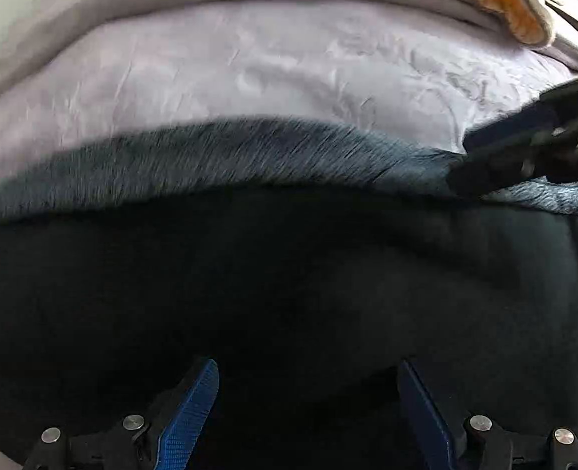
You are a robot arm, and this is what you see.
The bed near 255,78 lies at roughly seventeen centimetres from the camera.
Seen from the camera, pixel 383,369 lies at a depth of ten centimetres.
The depth gap between pixel 326,412 and the farther pixel 438,69 is nine centimetres.
Looking through the camera, the black pants near 285,298 is about eleven centimetres away.
For pixel 137,282 versus pixel 434,133, closer to the camera is pixel 137,282.
Relative to the camera, pixel 407,438 sits at a depth of nine centimetres.
The actual distance between the bed near 255,78 and the black pants near 285,298 is close to thirteen centimetres.
